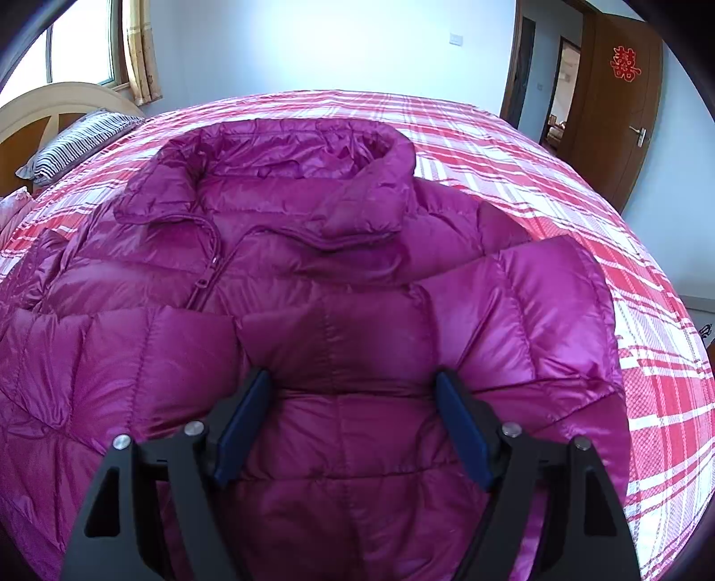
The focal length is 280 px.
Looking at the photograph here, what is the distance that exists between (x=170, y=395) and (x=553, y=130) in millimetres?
4914

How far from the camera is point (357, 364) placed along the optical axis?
0.105 metres

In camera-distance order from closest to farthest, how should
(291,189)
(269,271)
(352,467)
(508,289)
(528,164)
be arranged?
(352,467), (508,289), (269,271), (291,189), (528,164)

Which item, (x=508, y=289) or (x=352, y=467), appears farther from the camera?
(x=508, y=289)

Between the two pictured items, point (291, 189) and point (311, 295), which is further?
point (291, 189)

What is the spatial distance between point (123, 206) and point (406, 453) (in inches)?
8.94

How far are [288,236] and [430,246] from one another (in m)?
0.078

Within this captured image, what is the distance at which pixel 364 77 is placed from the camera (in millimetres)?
1414

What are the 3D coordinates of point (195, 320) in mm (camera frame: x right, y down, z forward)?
(-68, 7, 108)

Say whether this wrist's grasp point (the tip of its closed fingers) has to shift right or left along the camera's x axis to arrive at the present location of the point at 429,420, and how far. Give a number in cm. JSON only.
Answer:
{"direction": "right", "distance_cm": 3.0}

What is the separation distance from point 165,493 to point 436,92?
2217 millimetres

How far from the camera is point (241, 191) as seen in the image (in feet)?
0.656

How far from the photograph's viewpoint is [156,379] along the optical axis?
8.6 cm

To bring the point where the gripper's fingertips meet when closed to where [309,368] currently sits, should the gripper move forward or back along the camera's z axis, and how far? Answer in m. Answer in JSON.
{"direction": "back", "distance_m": 0.024}

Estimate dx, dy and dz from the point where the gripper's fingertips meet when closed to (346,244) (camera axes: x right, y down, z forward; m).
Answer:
(-0.002, -0.067, 0.006)

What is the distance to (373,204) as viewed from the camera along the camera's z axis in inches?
5.18

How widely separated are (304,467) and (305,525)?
2.2 cm

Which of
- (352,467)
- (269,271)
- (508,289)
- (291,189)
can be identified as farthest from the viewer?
(291,189)

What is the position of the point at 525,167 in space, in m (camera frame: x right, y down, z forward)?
(0.277, -0.217, 0.326)

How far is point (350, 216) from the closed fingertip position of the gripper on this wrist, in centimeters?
8.1

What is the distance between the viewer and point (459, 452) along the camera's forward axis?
7.7 cm

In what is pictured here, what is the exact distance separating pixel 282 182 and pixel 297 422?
18.8 centimetres

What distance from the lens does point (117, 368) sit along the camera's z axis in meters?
0.086

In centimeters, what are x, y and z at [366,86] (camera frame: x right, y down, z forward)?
(11.6, -153.6, 147.3)

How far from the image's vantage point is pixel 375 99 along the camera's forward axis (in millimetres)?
662

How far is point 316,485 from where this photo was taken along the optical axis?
79mm

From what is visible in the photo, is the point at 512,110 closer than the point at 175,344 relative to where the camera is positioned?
No
